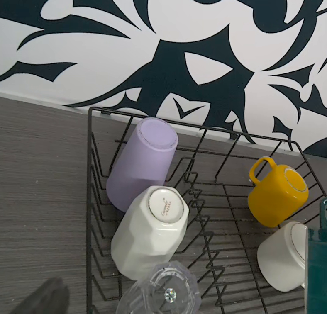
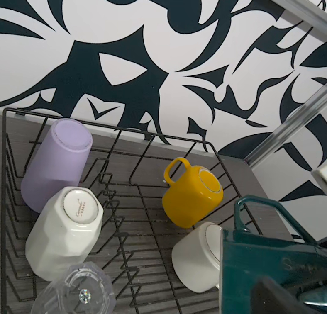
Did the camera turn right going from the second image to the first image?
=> No.
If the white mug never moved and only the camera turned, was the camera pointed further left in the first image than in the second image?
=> Yes.
